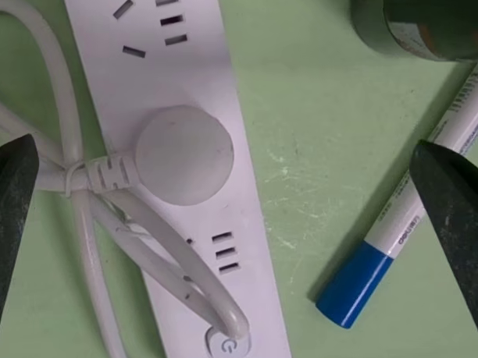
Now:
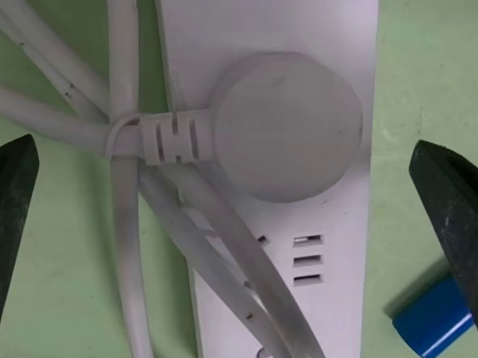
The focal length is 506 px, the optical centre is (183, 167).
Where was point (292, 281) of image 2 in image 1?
[217, 269]
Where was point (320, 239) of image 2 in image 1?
[231, 234]
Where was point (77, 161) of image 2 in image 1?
[47, 212]
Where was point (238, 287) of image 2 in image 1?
[177, 278]
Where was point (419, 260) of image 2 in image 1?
[323, 251]
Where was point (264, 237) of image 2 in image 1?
[190, 239]
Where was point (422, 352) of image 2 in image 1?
[341, 323]
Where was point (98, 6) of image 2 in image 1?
[48, 96]
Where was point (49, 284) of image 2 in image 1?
[37, 317]
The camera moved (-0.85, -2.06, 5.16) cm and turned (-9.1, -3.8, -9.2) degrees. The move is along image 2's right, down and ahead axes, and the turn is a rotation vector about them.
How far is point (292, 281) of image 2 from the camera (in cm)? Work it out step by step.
Match in image 1: (217, 269)
Lens distortion: small
Corrected for the turn = (217, 269) rotated by (9.1, 3.8, 9.2) degrees = (240, 195)
Disparity in y = 195 - 281 = -86 px
Pixels from centre = 195 - 167 = 28 px
Depth = (focal length * move down - pixels from centre * move ahead) / disparity = (506 * (-2.06) - 28 * 5.16) / (-86) = (-1042.36 - 144.48) / (-86) = -1186.84 / (-86) = 13.8 cm
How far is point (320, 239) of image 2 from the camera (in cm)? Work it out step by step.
Match in image 1: (231, 234)
Lens distortion: small
Corrected for the turn = (231, 234) rotated by (9.1, 3.8, 9.2) degrees = (260, 163)
Disparity in y = 163 - 239 = -76 px
Pixels from centre = 163 - 167 = -4 px
Depth = (focal length * move down - pixels from centre * move ahead) / disparity = (506 * (-2.06) - (-4) * 5.16) / (-76) = (-1042.36 - (-20.64)) / (-76) = -1021.72 / (-76) = 13.4 cm
